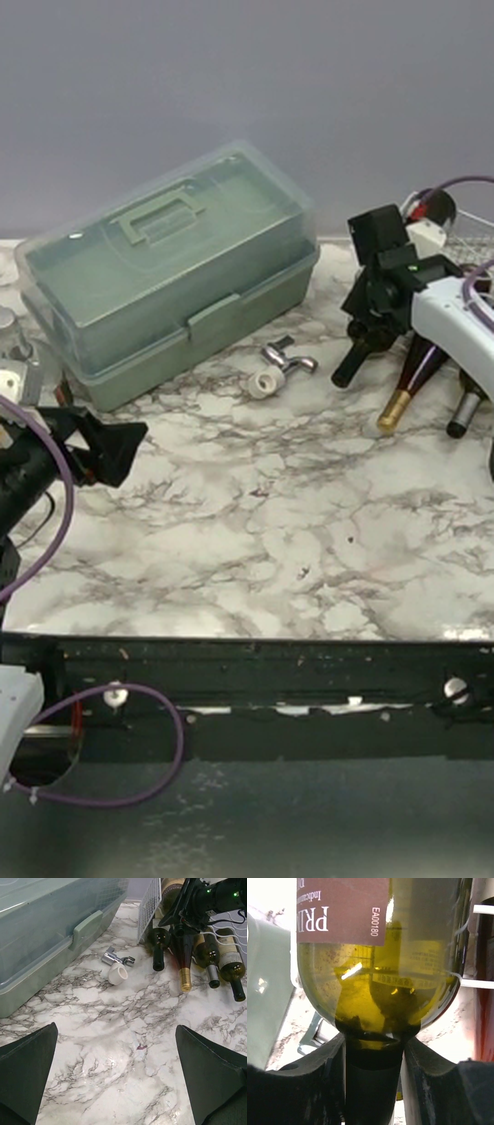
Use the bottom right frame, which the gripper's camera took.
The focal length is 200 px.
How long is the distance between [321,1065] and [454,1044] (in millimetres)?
197

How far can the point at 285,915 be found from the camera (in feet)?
0.907

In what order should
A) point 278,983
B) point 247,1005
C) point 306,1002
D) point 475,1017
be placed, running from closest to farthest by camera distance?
point 475,1017 → point 247,1005 → point 278,983 → point 306,1002

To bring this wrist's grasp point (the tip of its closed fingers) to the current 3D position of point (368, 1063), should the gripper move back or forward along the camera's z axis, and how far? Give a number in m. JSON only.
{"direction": "back", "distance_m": 0.044}

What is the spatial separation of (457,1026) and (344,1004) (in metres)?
0.181

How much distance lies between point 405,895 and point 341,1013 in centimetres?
5.4

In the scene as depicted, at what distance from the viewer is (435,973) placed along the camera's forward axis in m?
0.086

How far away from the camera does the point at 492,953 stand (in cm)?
15.5

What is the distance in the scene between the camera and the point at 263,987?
0.724 ft

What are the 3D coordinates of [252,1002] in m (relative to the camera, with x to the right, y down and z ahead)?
(-0.122, 0.001, 0.217)

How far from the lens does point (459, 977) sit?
0.326 ft

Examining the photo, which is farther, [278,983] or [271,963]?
[278,983]

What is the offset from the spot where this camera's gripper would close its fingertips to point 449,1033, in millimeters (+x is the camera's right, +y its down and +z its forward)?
(87, 17, 83)

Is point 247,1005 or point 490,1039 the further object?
point 247,1005

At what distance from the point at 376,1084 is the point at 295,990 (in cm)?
22.0

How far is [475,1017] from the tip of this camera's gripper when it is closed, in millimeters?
103

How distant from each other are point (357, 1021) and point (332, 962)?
0.028m

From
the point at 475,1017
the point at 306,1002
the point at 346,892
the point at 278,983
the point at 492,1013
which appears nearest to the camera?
the point at 346,892

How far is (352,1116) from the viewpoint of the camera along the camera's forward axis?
11.5 centimetres

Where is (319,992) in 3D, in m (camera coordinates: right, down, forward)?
(-0.022, -0.004, 0.092)

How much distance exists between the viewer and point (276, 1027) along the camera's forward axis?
0.293 metres

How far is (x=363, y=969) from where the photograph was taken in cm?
8.1

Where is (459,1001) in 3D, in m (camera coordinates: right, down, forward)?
(0.102, 0.000, 0.222)

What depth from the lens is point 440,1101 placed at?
47mm

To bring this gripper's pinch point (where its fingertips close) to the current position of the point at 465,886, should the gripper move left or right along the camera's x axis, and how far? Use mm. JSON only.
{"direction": "right", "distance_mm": 34}

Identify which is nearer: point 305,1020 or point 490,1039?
point 490,1039

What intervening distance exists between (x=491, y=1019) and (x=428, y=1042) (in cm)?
8.8
